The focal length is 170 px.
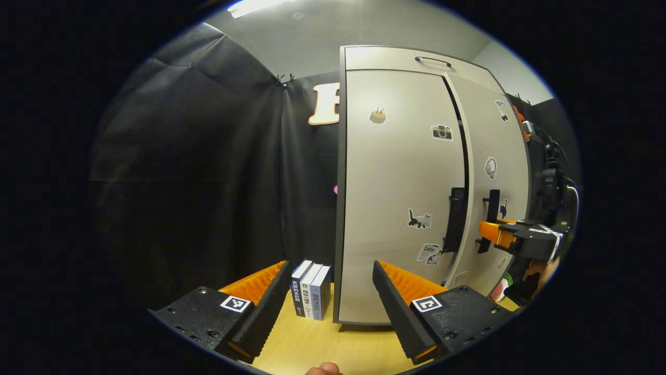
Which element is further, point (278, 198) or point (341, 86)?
point (278, 198)

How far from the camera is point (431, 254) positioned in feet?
0.965

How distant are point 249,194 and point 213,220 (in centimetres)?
21.3

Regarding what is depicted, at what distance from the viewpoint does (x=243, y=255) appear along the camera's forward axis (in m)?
0.545

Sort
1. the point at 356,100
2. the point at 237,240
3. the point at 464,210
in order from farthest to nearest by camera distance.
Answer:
the point at 237,240, the point at 356,100, the point at 464,210

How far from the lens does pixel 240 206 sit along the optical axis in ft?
1.823

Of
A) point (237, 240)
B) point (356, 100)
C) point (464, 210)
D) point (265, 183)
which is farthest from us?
point (265, 183)

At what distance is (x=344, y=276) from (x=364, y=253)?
87 mm

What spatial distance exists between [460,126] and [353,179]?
0.947 ft

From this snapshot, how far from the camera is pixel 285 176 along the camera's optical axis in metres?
0.823

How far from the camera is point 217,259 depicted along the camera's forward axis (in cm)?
41.2

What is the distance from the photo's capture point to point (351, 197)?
323mm

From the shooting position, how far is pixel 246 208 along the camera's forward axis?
591 mm

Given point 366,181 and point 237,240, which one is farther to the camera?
point 237,240

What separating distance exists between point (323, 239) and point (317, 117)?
0.699 m

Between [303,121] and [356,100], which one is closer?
[356,100]

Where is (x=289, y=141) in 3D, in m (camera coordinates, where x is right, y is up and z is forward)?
(-0.228, 0.286, 0.815)

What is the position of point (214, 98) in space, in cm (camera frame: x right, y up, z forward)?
(-38.6, 33.7, 35.5)

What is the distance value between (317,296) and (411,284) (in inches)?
18.91

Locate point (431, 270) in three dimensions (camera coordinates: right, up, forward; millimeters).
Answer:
(226, -211, 295)

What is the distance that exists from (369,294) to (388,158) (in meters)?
0.361

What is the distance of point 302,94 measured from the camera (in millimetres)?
799

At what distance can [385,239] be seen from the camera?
314 mm
